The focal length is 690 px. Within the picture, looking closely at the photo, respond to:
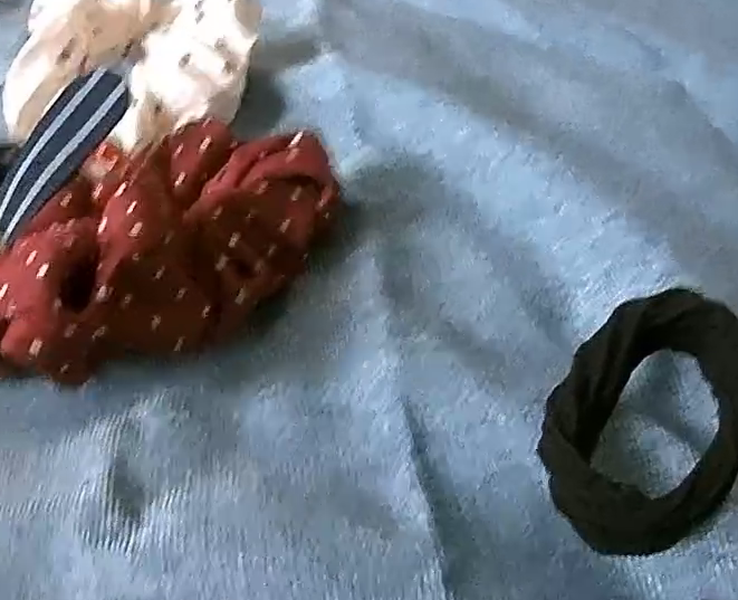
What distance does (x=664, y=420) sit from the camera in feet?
0.414

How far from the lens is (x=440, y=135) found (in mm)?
182

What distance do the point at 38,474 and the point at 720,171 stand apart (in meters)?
0.210

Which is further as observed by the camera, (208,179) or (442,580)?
(208,179)

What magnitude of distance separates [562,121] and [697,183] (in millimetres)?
47

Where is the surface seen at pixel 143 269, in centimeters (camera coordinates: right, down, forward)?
(-4.2, -0.6, 12.3)

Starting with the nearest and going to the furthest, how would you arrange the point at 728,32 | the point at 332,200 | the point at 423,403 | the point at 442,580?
the point at 442,580 < the point at 423,403 < the point at 332,200 < the point at 728,32

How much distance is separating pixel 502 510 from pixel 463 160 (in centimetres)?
9.5

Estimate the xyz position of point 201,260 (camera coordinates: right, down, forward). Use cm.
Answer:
(-3.4, -0.8, 13.6)

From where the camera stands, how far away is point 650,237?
155mm

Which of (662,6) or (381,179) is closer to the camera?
(381,179)

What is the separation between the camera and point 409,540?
0.367 feet

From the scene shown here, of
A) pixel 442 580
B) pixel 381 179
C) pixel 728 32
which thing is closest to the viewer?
pixel 442 580

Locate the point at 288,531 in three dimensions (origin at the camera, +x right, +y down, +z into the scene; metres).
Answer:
(-0.014, 0.040, 0.114)

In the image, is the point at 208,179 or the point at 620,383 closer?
the point at 620,383

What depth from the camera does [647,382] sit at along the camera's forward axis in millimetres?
132

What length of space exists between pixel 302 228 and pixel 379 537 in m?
0.069

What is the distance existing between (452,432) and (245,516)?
4.2 centimetres

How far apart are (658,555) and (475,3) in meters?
0.250

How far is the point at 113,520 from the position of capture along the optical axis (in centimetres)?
11.5

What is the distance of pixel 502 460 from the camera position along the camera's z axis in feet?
0.403

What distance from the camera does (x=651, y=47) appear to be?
0.852 ft

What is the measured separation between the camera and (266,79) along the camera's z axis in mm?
209
